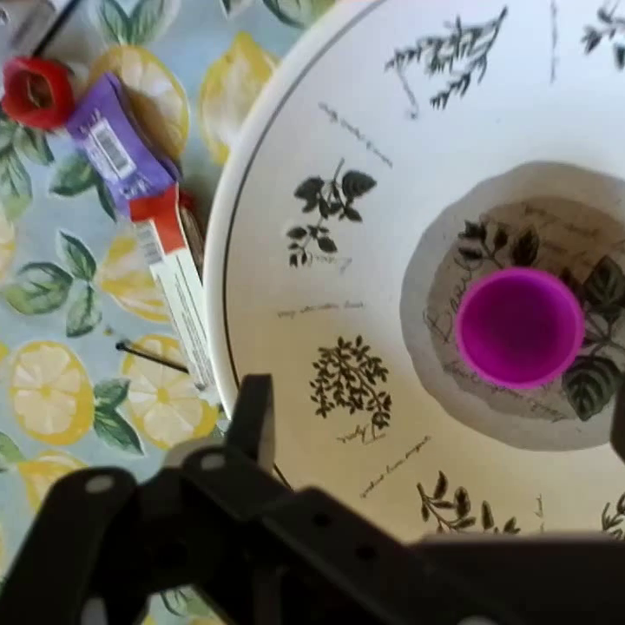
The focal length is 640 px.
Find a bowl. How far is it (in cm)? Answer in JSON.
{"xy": [376, 286], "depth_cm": 35.3}
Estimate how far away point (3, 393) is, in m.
0.474
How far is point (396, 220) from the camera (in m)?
0.342
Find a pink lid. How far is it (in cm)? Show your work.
Position in the image: (519, 328)
Endpoints: (456, 315), (583, 341)
Span in the image = sqrt((583 - 456)^2 + (341 - 315)^2) = 130 px
Physical span ≈ 6.3 cm
Distance = focal length * physical span / span in the image = 640 * 6.3 / 130 = 31.0 cm
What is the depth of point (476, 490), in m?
0.354
